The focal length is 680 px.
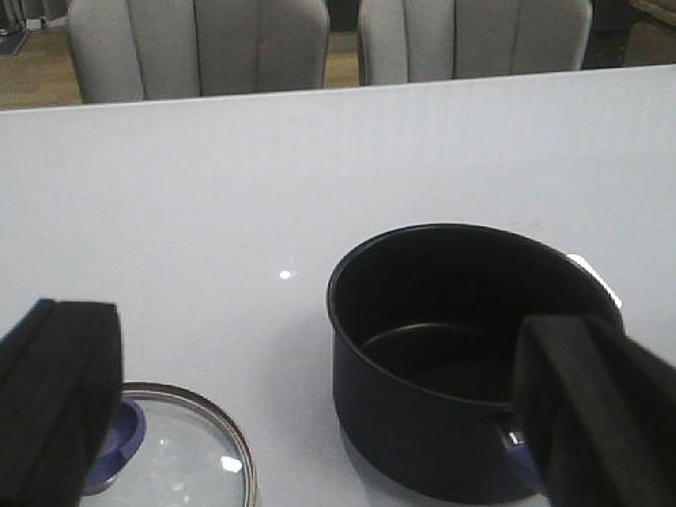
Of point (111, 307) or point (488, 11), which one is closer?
point (111, 307)

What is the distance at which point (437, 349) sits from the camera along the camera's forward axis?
500mm

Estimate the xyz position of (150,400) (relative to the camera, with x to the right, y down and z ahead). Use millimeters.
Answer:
(-123, 96, 458)

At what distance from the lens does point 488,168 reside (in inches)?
29.53

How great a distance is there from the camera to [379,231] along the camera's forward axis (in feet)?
2.09

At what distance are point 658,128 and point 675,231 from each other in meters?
0.25

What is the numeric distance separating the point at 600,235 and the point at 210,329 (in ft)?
1.20

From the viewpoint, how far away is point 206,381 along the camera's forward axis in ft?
1.56

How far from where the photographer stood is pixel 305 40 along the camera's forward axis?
4.164 ft

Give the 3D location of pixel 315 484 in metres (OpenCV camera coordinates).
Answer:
(-0.014, 0.133, 0.412)

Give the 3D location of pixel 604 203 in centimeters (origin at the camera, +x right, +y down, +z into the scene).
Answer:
(26.7, -5.1, 69.1)

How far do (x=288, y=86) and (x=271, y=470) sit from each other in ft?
3.32

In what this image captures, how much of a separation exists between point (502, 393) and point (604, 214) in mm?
287

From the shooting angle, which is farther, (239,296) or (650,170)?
(650,170)

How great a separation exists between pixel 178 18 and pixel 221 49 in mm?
100

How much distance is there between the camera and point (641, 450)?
3.25 inches

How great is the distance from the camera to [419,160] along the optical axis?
0.76 metres

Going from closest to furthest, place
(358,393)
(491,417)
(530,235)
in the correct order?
(491,417) → (358,393) → (530,235)

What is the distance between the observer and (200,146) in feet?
2.56

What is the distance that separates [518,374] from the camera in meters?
0.11

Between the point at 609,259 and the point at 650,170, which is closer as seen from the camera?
the point at 609,259

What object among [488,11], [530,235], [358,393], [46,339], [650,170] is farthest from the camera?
[488,11]

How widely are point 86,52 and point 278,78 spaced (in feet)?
1.17
